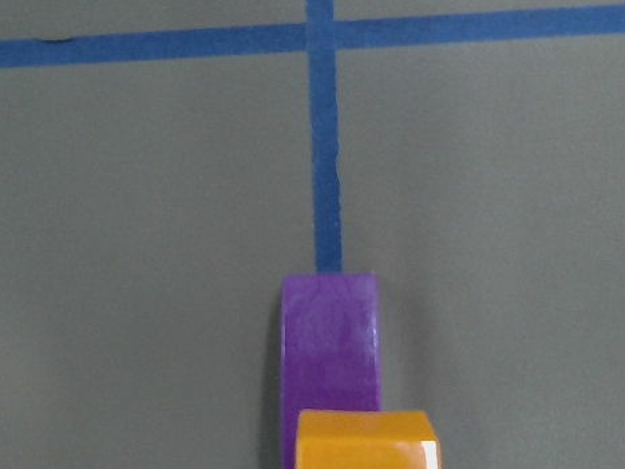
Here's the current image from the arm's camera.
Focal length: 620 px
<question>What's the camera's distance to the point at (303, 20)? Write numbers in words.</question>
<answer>twenty-three centimetres</answer>
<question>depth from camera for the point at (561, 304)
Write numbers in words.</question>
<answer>twenty-two centimetres</answer>
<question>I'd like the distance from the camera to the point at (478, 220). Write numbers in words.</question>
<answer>twenty-two centimetres</answer>
